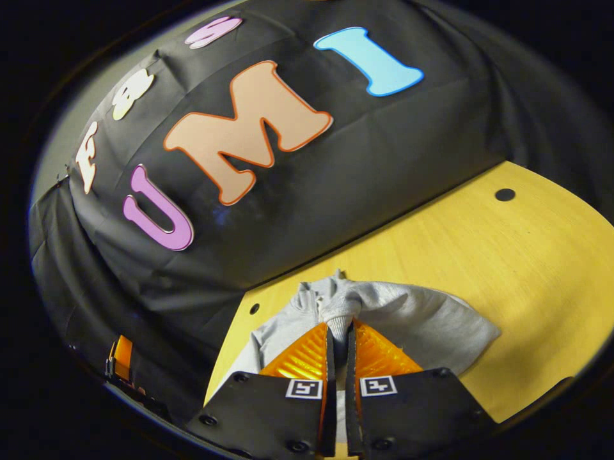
Estimate the distance from the camera to the black cloth wall @ (374, 160). Report lengths in millimetres.
471
Give an estimate of the distance between the point at (360, 216) and the black cloth wall @ (374, 160). Report lengths in millimetres.
181
What's the range from the camera to the point at (405, 258)? Report lengths in millimetres.
429
Is the point at (307, 86) further away from the camera than the point at (164, 277)?
Nope.
the depth at the point at (400, 153)? Report lengths in millimetres.
446
Is the point at (329, 322) nearer the camera than the point at (213, 333) is?
Yep.
What's the distance to the point at (360, 216) from the camera position? Report lengths in millimetres.
556
